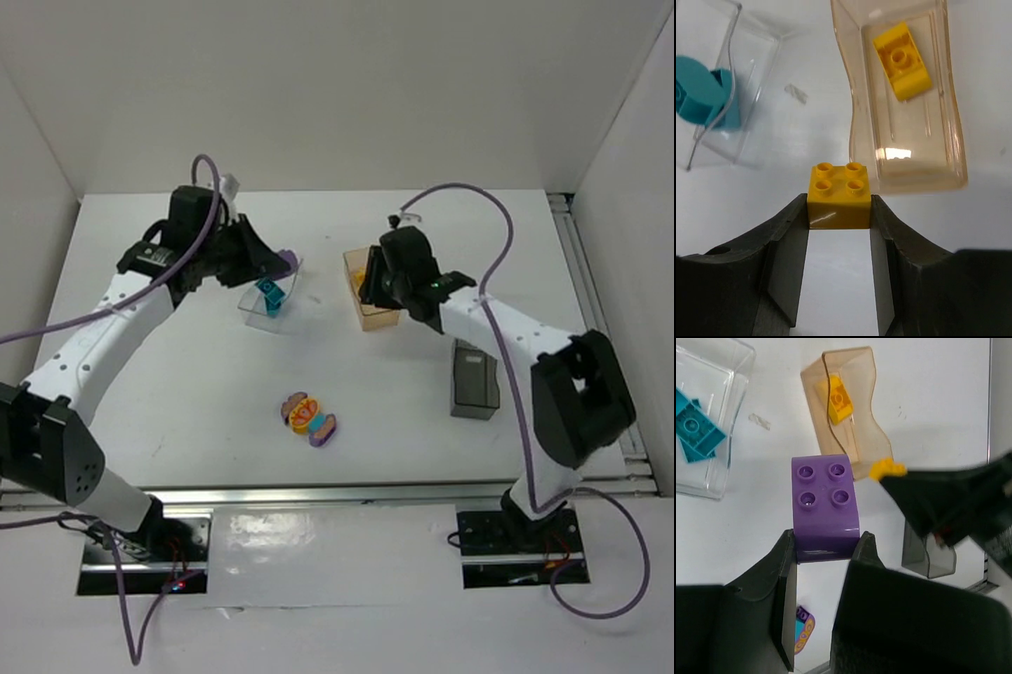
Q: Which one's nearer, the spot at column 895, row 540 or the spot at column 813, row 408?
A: The spot at column 813, row 408
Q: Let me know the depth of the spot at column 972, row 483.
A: Approximately 24.6 cm
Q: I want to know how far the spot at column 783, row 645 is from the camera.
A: Approximately 6.3 cm
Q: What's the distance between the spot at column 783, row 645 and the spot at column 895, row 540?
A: Approximately 46.7 cm
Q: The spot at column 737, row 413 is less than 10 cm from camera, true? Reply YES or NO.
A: NO
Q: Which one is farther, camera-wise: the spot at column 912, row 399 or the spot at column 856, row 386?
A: The spot at column 912, row 399
